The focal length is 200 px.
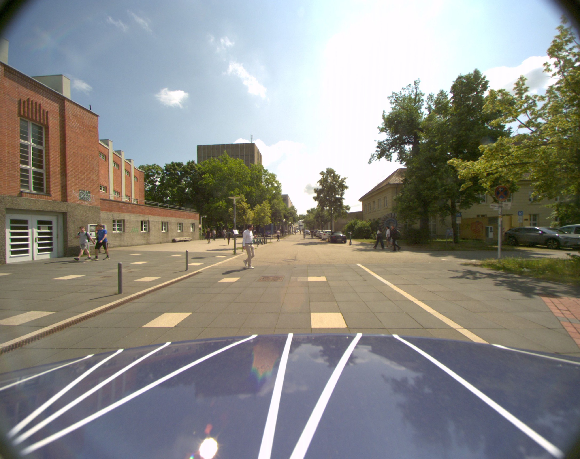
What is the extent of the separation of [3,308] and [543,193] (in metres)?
17.1

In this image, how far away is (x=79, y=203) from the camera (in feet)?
39.7

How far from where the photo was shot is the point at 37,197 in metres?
10.2

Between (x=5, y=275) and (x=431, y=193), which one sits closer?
(x=5, y=275)

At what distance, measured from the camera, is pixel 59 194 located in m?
11.2

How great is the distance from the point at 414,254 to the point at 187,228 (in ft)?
88.1

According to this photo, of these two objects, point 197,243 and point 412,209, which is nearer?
point 412,209

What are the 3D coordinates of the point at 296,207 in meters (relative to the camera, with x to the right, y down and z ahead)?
(2.02, -9.11, 76.85)

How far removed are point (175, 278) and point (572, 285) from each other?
11.8m

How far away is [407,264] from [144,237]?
23131 millimetres

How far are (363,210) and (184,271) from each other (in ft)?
132

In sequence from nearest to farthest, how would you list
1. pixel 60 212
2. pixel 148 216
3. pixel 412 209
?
pixel 60 212 → pixel 412 209 → pixel 148 216

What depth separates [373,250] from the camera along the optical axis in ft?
52.4

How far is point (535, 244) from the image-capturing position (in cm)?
1574

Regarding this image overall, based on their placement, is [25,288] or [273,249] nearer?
[25,288]

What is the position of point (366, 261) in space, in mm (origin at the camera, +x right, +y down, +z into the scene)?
(3841, 1497, 10318)

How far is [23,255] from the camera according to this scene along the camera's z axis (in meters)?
10.0

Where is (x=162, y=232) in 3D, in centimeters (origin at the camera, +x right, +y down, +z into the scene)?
(-1467, 12, 2317)

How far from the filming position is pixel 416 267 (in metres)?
8.59

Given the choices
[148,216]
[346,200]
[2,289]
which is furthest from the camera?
[346,200]

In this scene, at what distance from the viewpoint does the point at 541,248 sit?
53.5 feet

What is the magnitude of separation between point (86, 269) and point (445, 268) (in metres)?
15.0

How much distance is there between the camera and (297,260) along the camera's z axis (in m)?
11.1
